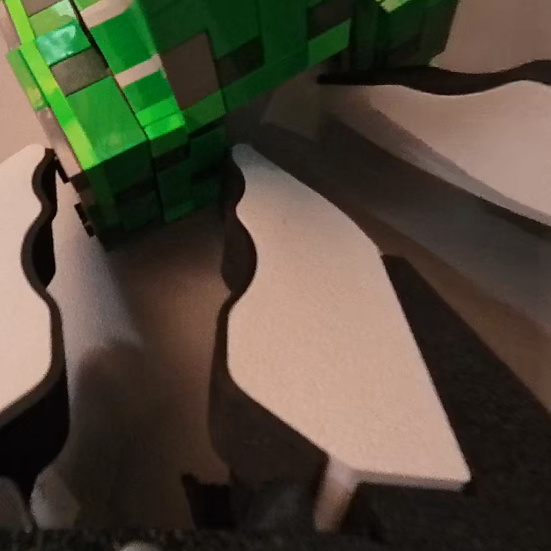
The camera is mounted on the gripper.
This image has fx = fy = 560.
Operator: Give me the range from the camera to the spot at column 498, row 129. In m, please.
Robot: Roughly 0.105 meters from the viewpoint.
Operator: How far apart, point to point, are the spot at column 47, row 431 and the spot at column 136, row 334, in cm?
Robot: ~6.9 centimeters
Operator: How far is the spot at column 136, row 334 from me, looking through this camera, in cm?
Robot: Approximately 14.0 centimeters.
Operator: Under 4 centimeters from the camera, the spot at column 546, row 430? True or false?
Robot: false
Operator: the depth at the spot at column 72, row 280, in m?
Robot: It's about 0.143 meters away.
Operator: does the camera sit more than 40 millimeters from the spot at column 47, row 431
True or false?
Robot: true
